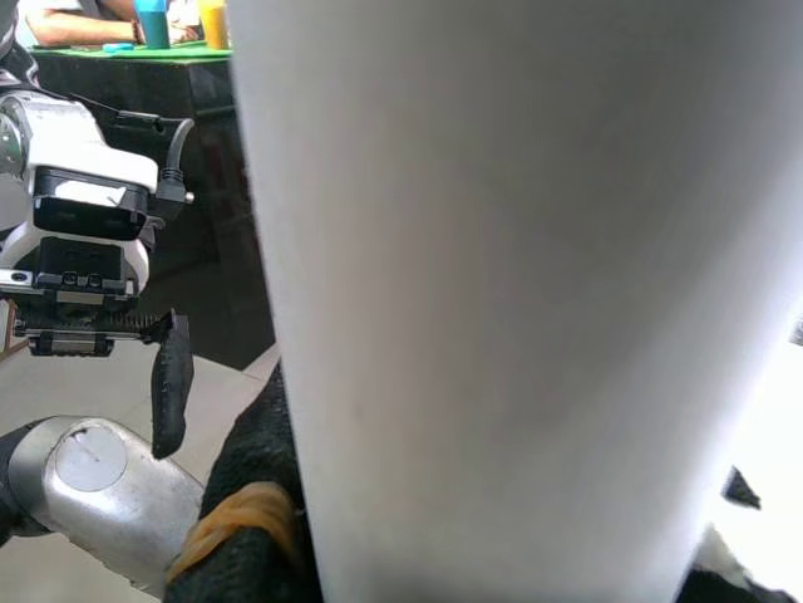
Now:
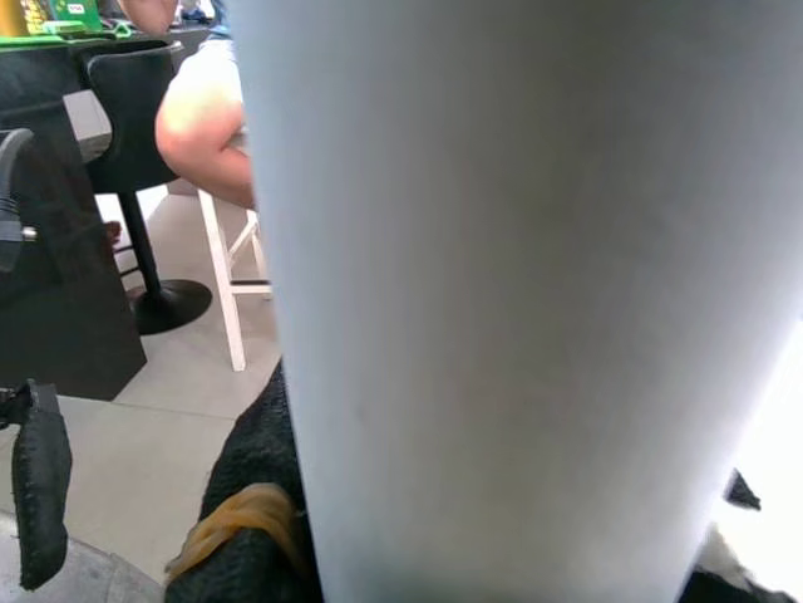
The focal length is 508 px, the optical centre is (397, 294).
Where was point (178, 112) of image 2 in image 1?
hidden
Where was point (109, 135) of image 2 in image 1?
hidden
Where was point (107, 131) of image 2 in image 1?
hidden
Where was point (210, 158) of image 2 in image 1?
hidden
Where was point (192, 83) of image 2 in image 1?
hidden
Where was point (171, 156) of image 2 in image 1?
hidden
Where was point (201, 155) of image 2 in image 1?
hidden
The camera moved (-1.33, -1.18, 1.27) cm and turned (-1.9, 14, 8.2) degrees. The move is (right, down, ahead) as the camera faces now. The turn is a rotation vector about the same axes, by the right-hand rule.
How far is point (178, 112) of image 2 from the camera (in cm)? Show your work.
Same point in image 1: hidden, so can't triangulate
Estimated depth ≈ 82.9 cm
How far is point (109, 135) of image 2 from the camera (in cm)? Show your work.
Same point in image 1: hidden, so can't triangulate
Estimated depth ≈ 90.0 cm
